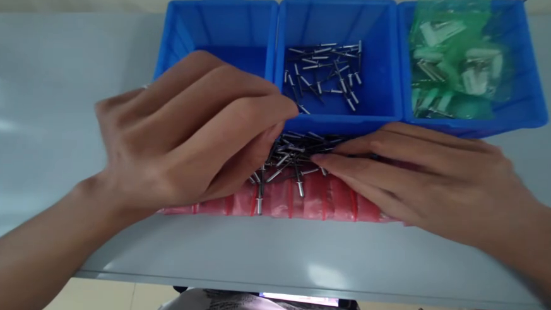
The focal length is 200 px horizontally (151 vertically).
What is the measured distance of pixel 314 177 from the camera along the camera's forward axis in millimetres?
182

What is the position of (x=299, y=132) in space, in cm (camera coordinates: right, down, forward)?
(2.2, -2.7, 19.4)

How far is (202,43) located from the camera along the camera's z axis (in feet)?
0.765

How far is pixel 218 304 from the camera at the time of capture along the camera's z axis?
24.8 cm

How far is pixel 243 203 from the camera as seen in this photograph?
163 mm

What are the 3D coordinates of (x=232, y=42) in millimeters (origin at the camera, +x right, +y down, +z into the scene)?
(-47, -159, 232)

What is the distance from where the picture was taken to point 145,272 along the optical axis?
0.172 m

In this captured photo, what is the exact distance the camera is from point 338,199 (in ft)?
0.564

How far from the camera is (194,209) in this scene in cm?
16.3

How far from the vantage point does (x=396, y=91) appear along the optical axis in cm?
17.0

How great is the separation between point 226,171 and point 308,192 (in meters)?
0.089

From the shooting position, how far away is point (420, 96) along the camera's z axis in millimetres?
187

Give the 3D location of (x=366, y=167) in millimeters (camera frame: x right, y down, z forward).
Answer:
(54, 11, 125)
